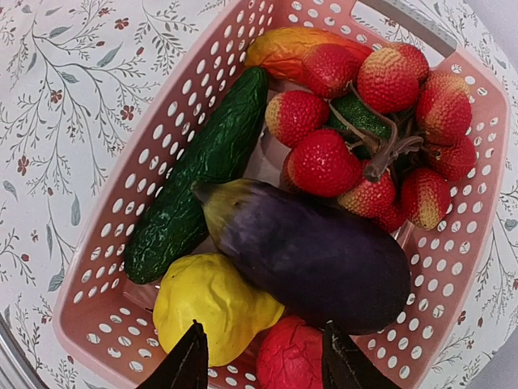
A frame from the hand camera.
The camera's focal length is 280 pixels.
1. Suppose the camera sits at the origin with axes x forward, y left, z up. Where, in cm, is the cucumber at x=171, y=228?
[16.0, 5.3, -2.2]
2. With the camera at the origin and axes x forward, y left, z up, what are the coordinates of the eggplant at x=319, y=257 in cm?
[13.7, -3.0, -3.3]
